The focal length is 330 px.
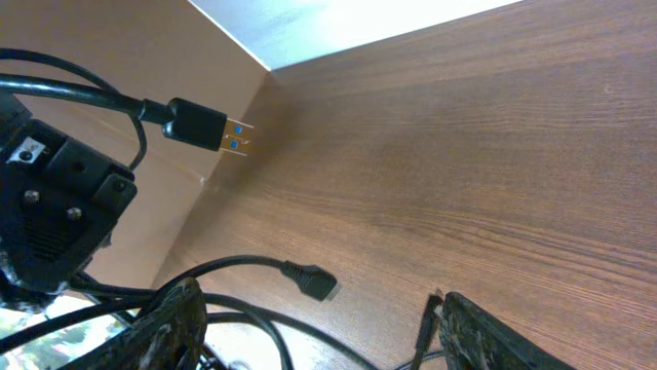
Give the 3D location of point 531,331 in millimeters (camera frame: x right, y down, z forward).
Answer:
(204, 146, 328)

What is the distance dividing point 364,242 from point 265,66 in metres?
0.780

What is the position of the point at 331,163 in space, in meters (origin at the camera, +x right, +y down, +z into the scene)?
(0.011, -0.041, 0.661)

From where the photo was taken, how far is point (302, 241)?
608 millimetres

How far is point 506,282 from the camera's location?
363 mm

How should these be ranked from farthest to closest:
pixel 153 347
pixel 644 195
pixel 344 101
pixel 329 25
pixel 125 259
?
pixel 125 259, pixel 329 25, pixel 344 101, pixel 644 195, pixel 153 347

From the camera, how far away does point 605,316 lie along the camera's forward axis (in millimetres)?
299

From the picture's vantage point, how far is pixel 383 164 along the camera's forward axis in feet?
1.857

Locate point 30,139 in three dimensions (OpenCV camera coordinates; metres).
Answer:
(-0.167, -0.026, 0.186)

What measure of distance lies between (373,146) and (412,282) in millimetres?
261

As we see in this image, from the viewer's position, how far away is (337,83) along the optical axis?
0.788 meters

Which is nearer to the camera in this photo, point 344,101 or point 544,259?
point 544,259

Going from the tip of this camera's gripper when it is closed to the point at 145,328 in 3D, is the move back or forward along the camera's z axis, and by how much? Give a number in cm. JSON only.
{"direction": "back", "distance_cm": 2.8}

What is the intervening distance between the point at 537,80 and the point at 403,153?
0.208 m

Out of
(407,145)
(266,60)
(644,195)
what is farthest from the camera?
(266,60)

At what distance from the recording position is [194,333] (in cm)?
8.7

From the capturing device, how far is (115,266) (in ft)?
2.850

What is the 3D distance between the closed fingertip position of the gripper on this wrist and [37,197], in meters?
0.178

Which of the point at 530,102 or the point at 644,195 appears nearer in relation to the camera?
the point at 644,195

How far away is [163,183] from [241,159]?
0.228m

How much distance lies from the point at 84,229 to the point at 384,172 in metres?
0.441

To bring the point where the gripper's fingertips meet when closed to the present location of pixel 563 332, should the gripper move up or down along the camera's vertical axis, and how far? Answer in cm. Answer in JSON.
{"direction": "down", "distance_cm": 10.5}

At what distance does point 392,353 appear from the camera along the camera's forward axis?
407 millimetres

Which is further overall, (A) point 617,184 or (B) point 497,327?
(A) point 617,184

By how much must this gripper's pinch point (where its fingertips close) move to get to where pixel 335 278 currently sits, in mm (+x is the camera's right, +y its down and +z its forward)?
(15, 110, 424)

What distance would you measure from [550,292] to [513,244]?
0.201 ft

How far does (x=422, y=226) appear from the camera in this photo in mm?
462
